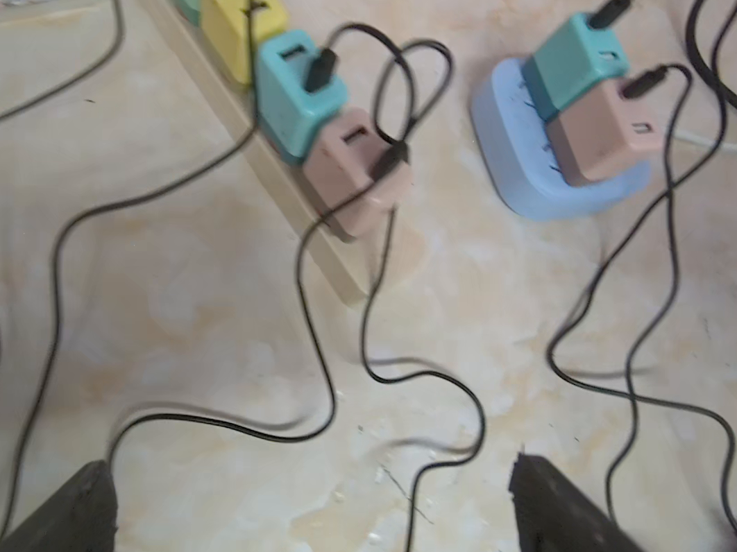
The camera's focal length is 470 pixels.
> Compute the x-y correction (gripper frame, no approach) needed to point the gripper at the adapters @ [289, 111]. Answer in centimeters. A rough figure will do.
To center the adapters @ [289, 111] on the tool axis, the gripper moves 1 cm to the left and 4 cm up.
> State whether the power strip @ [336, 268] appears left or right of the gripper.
In the photo, the power strip @ [336, 268] is found to the right of the gripper.
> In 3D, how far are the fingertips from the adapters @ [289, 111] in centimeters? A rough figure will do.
The straight-line distance between the gripper tips and the adapters @ [289, 111] is 14 cm.
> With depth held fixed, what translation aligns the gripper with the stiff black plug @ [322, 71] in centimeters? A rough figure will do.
Lining up the fingers on the stiff black plug @ [322, 71] means moving them 1 cm to the right and 6 cm up.
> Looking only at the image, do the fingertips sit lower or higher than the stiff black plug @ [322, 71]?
The fingertips are lower in the image.
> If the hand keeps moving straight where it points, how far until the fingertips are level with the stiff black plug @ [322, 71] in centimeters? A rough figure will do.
Looking down the gripper's axis, the fingertips are behind the stiff black plug @ [322, 71] by 13 cm.
